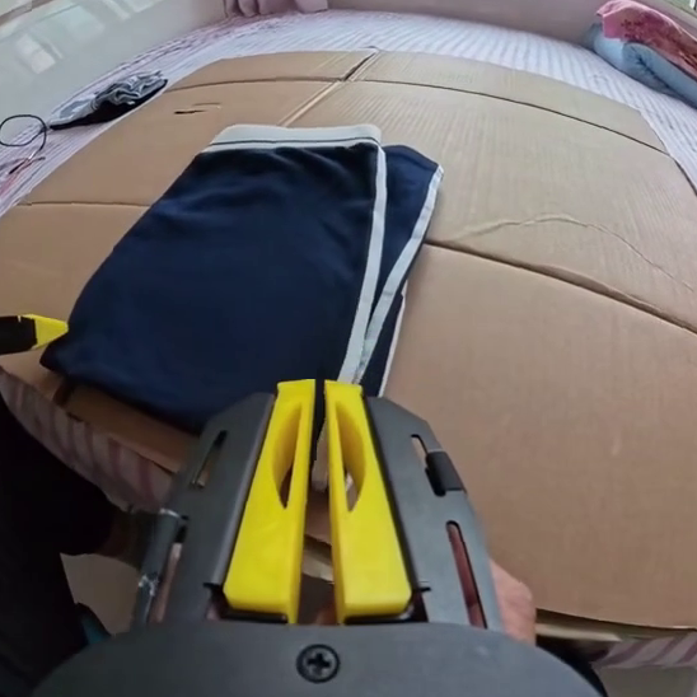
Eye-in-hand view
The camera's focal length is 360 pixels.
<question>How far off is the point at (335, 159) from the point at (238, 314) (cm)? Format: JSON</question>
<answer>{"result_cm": 20.0}</answer>
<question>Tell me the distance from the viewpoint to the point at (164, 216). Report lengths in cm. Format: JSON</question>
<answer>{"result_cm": 33.7}</answer>
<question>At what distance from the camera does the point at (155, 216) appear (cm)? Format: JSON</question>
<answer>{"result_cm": 33.9}</answer>
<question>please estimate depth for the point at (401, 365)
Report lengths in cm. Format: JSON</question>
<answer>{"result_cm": 25.7}</answer>
